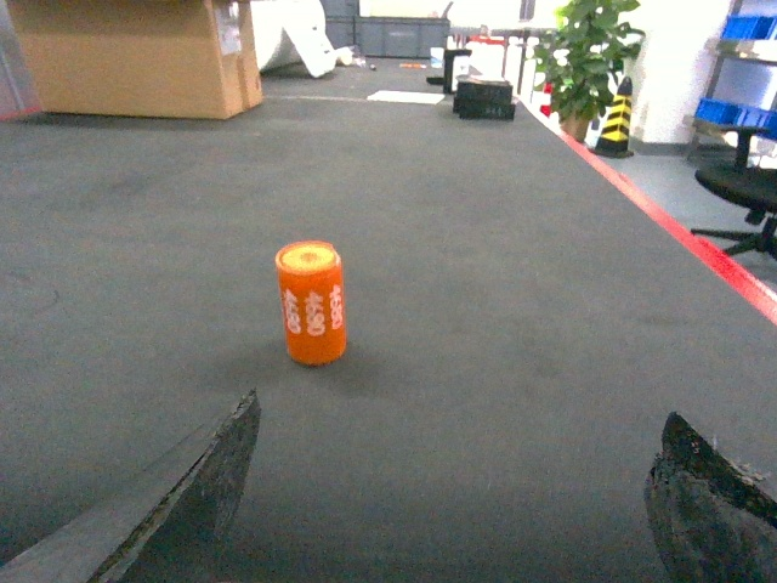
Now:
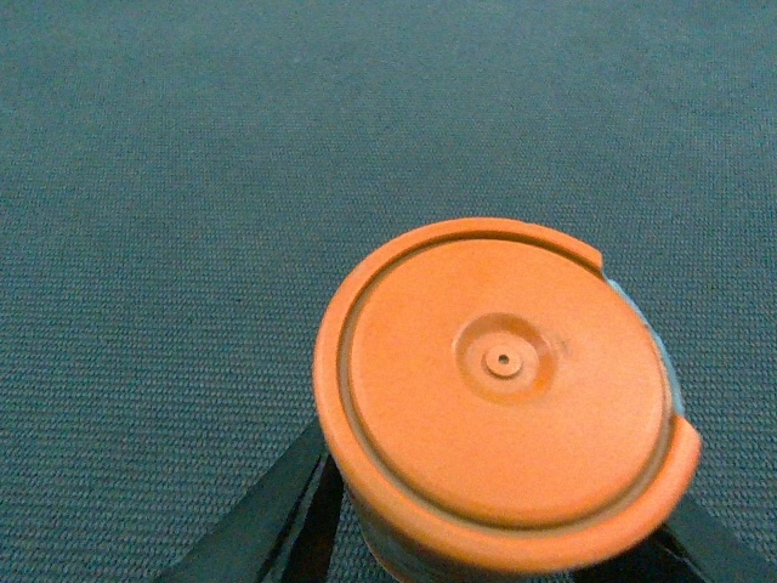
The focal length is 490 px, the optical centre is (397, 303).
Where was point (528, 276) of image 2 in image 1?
[313, 256]
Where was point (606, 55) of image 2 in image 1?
[421, 231]
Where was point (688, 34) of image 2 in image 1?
[463, 224]
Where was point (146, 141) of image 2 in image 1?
[209, 259]
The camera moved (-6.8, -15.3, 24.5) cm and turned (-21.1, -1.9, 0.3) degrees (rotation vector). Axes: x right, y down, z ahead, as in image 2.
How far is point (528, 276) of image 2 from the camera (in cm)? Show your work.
Match in image 1: (313, 256)
Lens distortion: small
With the camera's turn undone = (313, 256) rotated by (21.1, 1.9, -0.3) degrees = (321, 59)
Disparity in y = 59 - 276 = -217 px
Pixels from centre = 59 - 303 = -244 px
Depth = (focal length × move down - pixels from centre × move ahead) / disparity = (490 × (-15.3) - (-244) × 24.5) / (-217) = (-7497 - (-5978)) / (-217) = -1519 / (-217) = 7.0 cm
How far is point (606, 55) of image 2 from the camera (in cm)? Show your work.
Match in image 1: (421, 231)
Lens distortion: small
With the camera's turn undone = (421, 231) rotated by (21.1, 1.9, -0.3) degrees = (441, 26)
Disparity in x = 441 - 606 = -165 px
Pixels from centre = 441 - 397 = 44 px
Depth = (focal length × move right - pixels from centre × move ahead) / disparity = (490 × (-6.8) - 44 × 24.5) / (-165) = (-3332 - 1078) / (-165) = -4410 / (-165) = 26.7 cm
